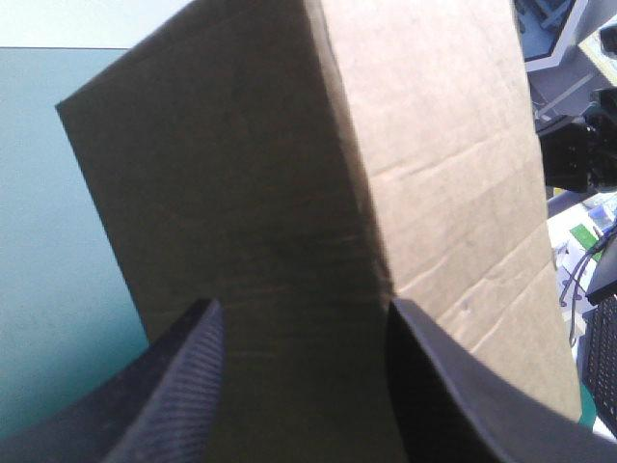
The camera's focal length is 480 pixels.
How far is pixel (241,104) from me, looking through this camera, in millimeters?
125
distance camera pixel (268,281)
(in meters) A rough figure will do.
0.14
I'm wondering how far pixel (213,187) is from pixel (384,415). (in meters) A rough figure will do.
0.08
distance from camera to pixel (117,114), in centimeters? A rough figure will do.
15
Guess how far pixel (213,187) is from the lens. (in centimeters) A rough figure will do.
14
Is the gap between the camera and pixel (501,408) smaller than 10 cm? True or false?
true
